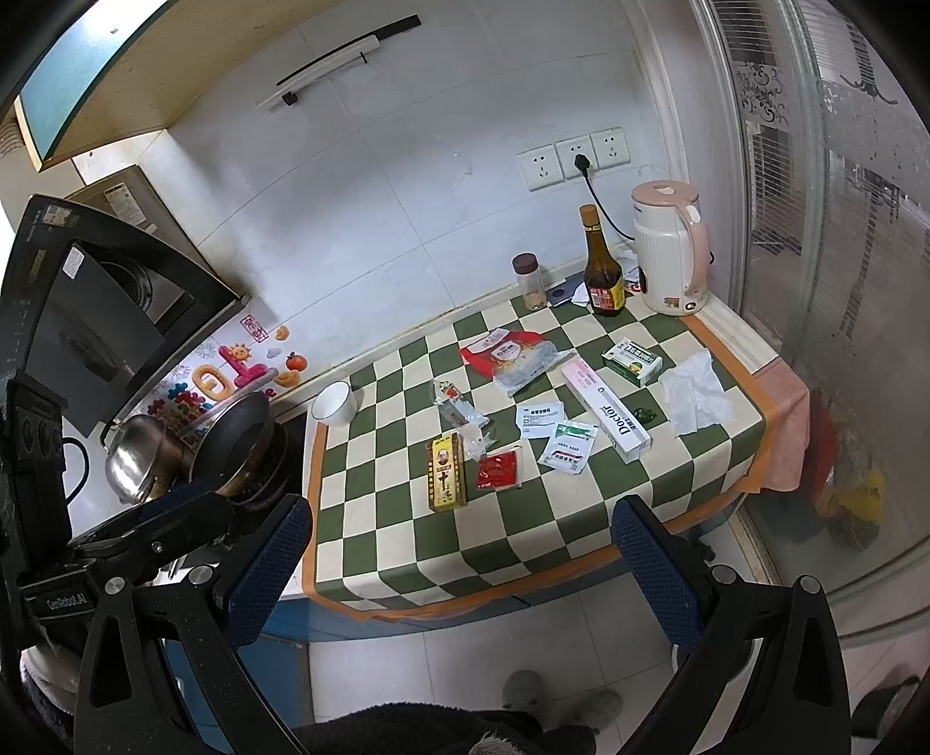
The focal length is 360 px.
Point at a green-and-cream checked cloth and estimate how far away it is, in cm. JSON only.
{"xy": [523, 546], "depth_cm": 49.7}
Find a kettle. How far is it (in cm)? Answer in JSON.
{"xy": [672, 250], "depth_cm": 50.9}
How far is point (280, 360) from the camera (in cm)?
85.0
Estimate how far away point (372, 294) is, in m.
0.782
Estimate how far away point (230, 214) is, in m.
0.571
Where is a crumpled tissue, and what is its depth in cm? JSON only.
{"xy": [695, 392], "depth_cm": 49.5}
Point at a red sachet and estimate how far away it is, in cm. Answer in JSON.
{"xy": [499, 469], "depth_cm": 56.3}
